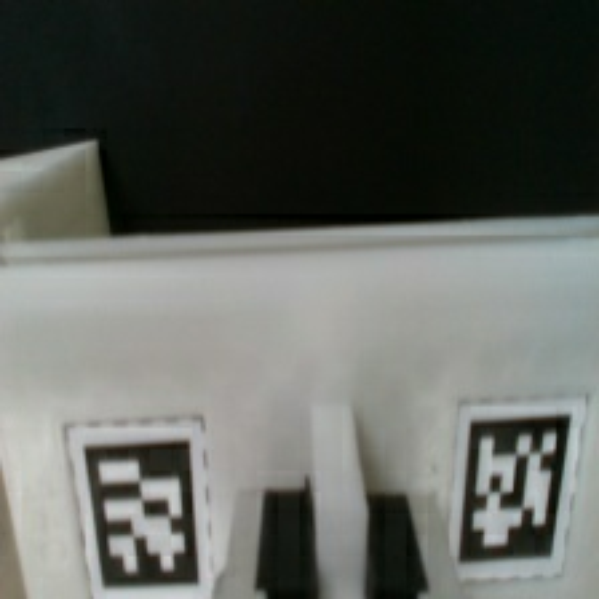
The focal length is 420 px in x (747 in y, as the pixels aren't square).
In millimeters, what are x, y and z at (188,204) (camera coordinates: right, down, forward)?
(-38, -17, 138)

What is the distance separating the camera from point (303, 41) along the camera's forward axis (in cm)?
13.1

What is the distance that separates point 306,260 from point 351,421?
25 millimetres

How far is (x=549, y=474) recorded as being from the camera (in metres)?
0.115

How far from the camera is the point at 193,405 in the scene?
0.107 meters

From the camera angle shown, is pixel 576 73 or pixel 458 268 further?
pixel 576 73

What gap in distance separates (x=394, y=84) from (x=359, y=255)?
0.049 meters

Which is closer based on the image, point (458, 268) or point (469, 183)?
point (458, 268)

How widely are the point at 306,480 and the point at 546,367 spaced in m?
0.064

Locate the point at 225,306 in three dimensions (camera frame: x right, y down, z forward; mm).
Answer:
(-19, 2, 102)

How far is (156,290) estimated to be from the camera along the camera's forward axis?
0.101 meters

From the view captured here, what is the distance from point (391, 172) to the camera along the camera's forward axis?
0.140m

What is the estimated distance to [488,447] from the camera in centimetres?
11.2

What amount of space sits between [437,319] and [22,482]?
0.358ft

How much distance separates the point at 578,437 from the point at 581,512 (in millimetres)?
13

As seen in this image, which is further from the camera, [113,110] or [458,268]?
[113,110]

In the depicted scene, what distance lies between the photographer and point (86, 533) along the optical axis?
114 mm

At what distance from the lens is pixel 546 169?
142 millimetres

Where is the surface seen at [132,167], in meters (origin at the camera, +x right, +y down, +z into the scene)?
(-0.055, -0.023, 0.135)

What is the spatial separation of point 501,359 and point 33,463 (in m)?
0.121

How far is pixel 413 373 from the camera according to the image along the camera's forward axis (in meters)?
0.107
